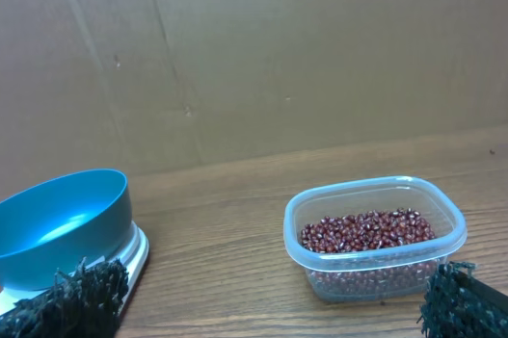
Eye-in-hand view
**Suppose the blue bowl at (x=49, y=224) gets flicked horizontally so it crosses the whole picture before leaving. Does it go left or right? Return JSON.**
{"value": "right"}

**If the goal is to get the blue bowl at (x=49, y=224) nearer the photo's vertical midline, should I tap its left or right side? Return JSON.**
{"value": "left"}

